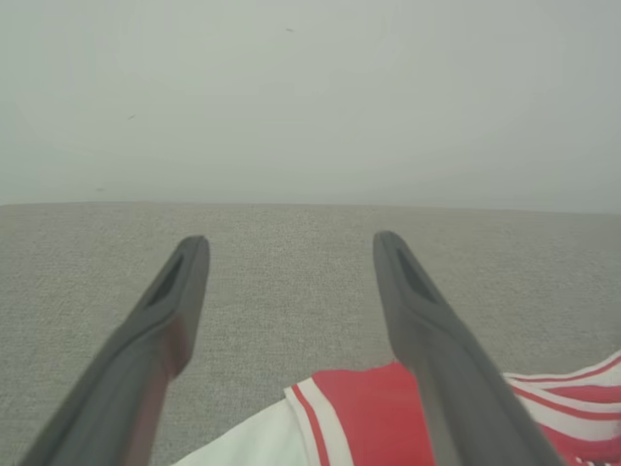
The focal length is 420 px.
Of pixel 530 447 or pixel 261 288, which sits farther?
pixel 261 288

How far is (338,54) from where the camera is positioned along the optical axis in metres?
0.52

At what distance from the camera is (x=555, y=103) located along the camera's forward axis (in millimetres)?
562

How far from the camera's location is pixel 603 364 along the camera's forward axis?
25.9 centimetres

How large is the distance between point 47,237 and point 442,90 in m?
0.49

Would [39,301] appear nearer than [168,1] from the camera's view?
Yes

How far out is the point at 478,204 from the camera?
0.64 m

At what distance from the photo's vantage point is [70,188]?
59.6cm

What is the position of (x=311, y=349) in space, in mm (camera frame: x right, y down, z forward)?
(1, 72, 263)

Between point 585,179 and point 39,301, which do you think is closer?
point 39,301

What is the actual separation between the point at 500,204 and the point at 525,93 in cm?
16.7

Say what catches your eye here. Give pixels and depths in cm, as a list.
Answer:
- garment [364, 424]: 19.5 cm

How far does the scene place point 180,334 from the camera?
0.08 meters

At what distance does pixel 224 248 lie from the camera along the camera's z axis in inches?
14.12

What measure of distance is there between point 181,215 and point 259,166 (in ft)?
0.66

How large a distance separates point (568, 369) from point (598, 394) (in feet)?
0.08

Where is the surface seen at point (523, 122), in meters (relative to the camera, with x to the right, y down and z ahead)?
(0.297, -0.154, 0.574)

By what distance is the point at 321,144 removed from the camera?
0.58m
